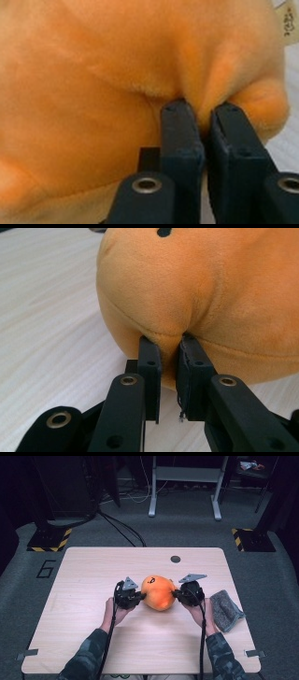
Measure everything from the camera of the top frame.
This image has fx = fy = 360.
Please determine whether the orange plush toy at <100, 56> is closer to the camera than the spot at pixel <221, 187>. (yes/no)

no

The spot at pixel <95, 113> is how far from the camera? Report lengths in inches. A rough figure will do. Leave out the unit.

4

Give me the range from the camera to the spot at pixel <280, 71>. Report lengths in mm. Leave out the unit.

123

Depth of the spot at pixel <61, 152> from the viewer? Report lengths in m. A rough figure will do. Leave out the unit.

0.10

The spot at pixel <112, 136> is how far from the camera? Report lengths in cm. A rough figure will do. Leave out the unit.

10

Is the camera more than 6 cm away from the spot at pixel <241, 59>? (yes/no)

yes

